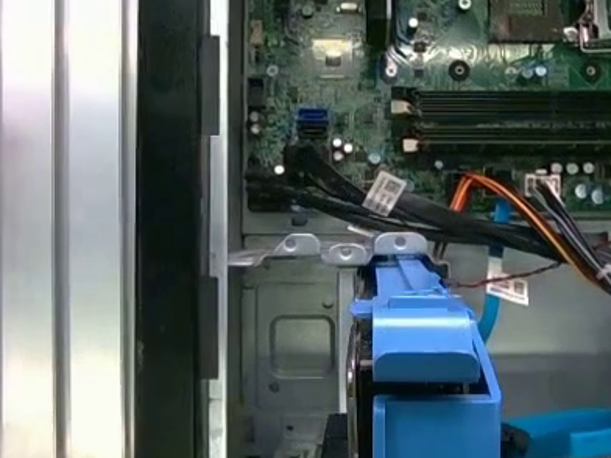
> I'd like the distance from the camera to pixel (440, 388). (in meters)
~0.109 m
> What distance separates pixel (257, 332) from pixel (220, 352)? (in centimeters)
~16.7 cm
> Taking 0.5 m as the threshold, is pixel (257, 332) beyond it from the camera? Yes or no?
No
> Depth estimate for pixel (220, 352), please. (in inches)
~7.8 in
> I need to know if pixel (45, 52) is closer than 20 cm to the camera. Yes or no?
No
